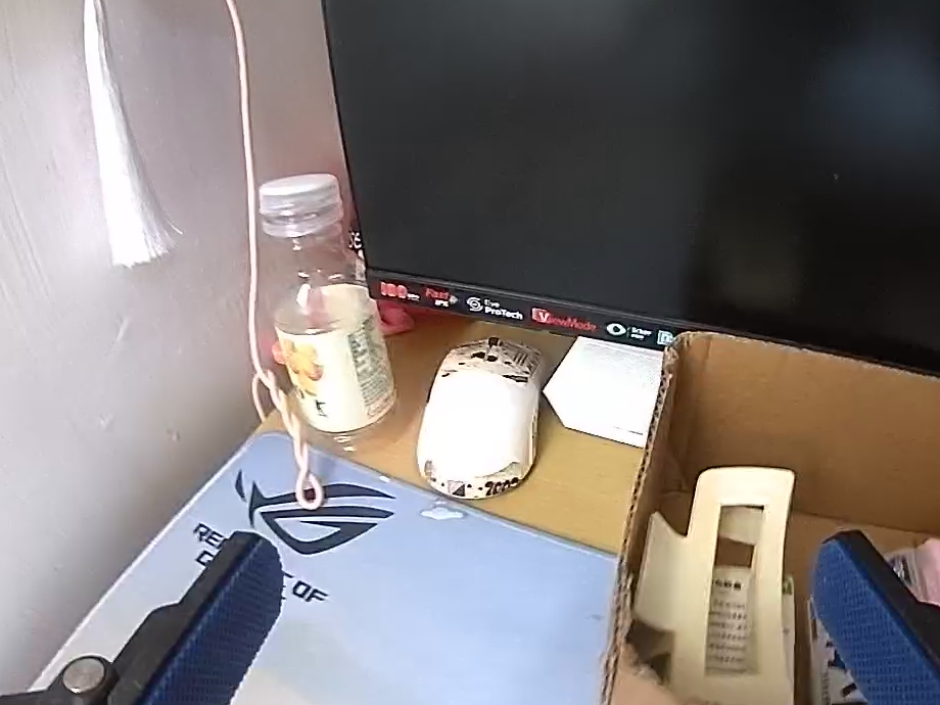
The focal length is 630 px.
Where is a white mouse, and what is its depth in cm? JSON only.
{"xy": [474, 445], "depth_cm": 31.7}
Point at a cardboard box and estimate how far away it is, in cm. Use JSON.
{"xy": [894, 455], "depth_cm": 25.7}
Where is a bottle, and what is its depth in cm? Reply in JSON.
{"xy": [327, 321], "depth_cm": 30.1}
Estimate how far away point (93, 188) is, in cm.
24.0
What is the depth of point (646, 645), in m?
0.18
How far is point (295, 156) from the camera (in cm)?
37.2
